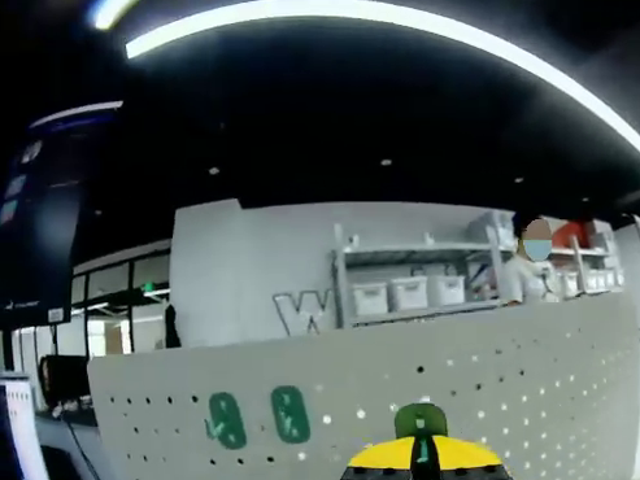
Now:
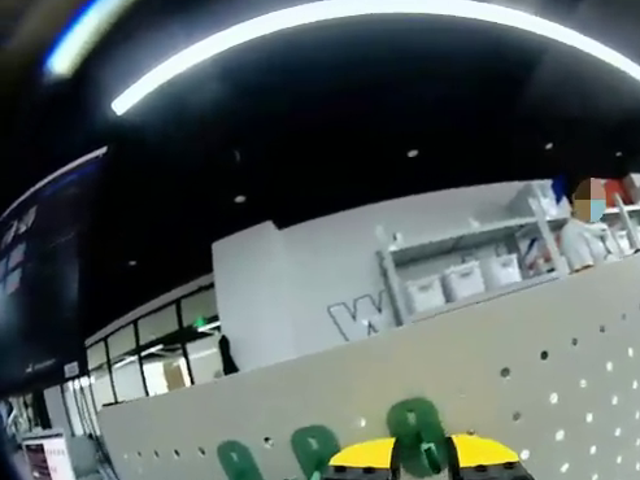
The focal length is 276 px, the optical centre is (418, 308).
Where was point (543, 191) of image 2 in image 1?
[502, 222]
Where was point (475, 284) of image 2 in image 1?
[419, 299]
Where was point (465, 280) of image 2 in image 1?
[410, 293]
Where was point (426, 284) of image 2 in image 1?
[372, 290]
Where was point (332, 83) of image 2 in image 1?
[331, 79]
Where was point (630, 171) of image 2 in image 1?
[593, 218]
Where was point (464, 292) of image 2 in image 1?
[407, 304]
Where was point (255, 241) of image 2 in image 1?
[217, 216]
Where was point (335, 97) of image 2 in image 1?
[329, 93]
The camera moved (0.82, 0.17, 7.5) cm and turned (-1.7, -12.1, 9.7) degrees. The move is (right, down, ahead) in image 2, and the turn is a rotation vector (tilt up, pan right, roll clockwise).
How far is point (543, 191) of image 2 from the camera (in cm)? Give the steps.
Match in image 1: (502, 222)
Lens distortion: too large to triangulate
Depth ≈ 256.3 cm
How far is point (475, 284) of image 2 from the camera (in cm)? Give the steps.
Match in image 1: (419, 299)
Lens distortion: small
With the camera's turn undone = (419, 299) rotated by (1.7, 12.1, -9.7) degrees = (476, 285)
Shift in x = 476 - 475 = 1 px, too small to triangulate
Depth ≈ 211.6 cm
